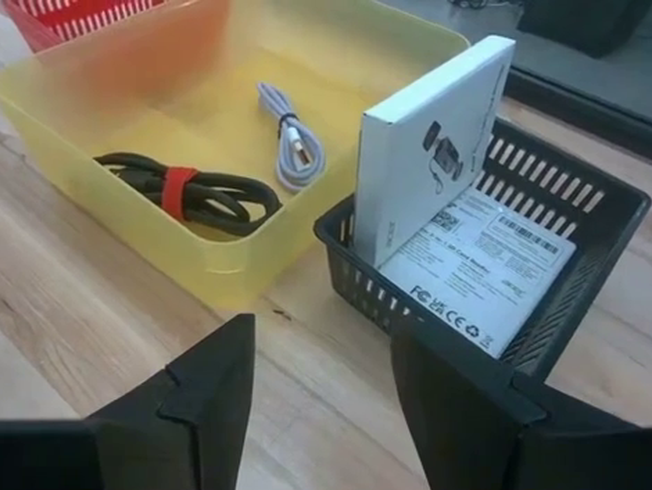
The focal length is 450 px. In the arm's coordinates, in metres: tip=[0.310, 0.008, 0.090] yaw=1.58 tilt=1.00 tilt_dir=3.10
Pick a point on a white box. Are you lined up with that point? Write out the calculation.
White box: at (426, 129)
Where the gripper would land, going straight down: (286, 447)
Gap right in the picture: about 0.057 m
Gap up in the picture: about 0.115 m
Picture right, in the arm's axes = (cos(yaw), sin(yaw)) = (cos(1.58), sin(1.58)) = (-0.009, 1.000)
Picture up, in the arm's axes = (-sin(yaw), cos(yaw)) = (-1.000, -0.009)
Move = gap right * picture right + gap up * picture up = 0.057 * (-0.009, 1.000) + 0.115 * (-1.000, -0.009) = (-0.116, 0.056) m
Target = tip + move = (0.310, 0.008) + (-0.116, 0.056) = (0.194, 0.064) m
Distance to move = sqrt((-0.116)^2 + 0.056^2) = 0.129 m
Lined up (within 0.02 m)? 0.129 >= 0.02, so no
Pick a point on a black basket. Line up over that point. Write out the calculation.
Black basket: at (547, 185)
Where the gripper would land, going straight down: (286, 447)
Gap right in the picture: about 0.155 m
Gap up in the picture: about 0.143 m
Picture right, in the arm's axes = (cos(yaw), sin(yaw)) = (cos(1.58), sin(1.58)) = (-0.009, 1.000)
Picture up, in the arm's axes = (-sin(yaw), cos(yaw)) = (-1.000, -0.009)
Move = gap right * picture right + gap up * picture up = 0.155 * (-0.009, 1.000) + 0.143 * (-1.000, -0.009) = (-0.144, 0.154) m
Target = tip + move = (0.310, 0.008) + (-0.144, 0.154) = (0.166, 0.162) m
Distance to move = sqrt((-0.144)^2 + 0.154^2) = 0.211 m
Lined up before moving (within 0.02 m)? 0.211 >= 0.02, so no
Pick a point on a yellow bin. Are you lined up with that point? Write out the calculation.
Yellow bin: at (143, 89)
Where the gripper would land, going straight down: (286, 447)
Gap right in the picture: about -0.107 m
Gap up in the picture: about 0.246 m
Picture right, in the arm's axes = (cos(yaw), sin(yaw)) = (cos(1.58), sin(1.58)) = (-0.009, 1.000)
Picture up, in the arm's axes = (-sin(yaw), cos(yaw)) = (-1.000, -0.009)
Move = gap right * picture right + gap up * picture up = -0.107 * (-0.009, 1.000) + 0.246 * (-1.000, -0.009) = (-0.245, -0.109) m
Target = tip + move = (0.310, 0.008) + (-0.245, -0.109) = (0.065, -0.101) m
Distance to move = sqrt((-0.245)^2 + (-0.109)^2) = 0.268 m
Lined up (within 0.02 m)? 0.268 >= 0.02, so no
